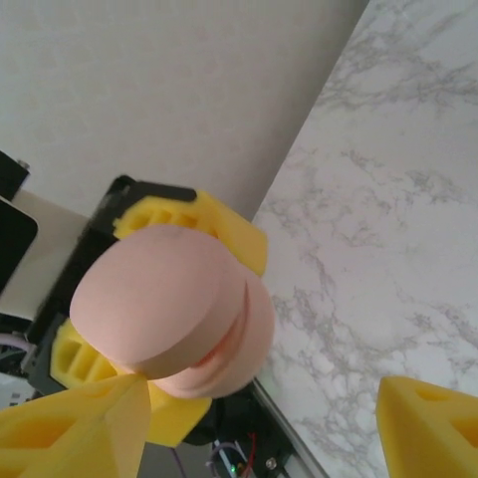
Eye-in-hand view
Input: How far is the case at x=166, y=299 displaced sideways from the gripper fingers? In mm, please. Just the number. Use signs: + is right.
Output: -23
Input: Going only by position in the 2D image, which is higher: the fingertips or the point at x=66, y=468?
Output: the fingertips
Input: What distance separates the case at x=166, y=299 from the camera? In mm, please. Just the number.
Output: 95
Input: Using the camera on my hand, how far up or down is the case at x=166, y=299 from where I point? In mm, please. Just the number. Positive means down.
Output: -19
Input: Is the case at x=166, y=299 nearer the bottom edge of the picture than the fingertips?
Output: no
